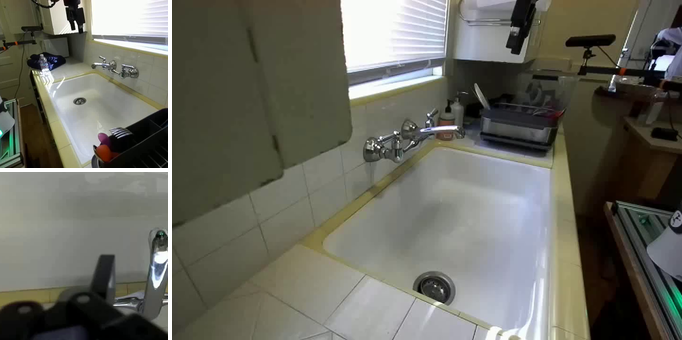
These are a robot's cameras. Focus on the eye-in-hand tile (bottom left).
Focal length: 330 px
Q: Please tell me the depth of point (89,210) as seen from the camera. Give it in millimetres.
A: 593 mm
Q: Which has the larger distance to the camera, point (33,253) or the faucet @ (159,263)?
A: point (33,253)
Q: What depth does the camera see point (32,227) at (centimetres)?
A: 61.4 cm
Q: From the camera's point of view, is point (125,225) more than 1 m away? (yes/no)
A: no
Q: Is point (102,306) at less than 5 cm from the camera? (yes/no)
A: no
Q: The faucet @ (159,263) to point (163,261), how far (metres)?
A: 0.005 m
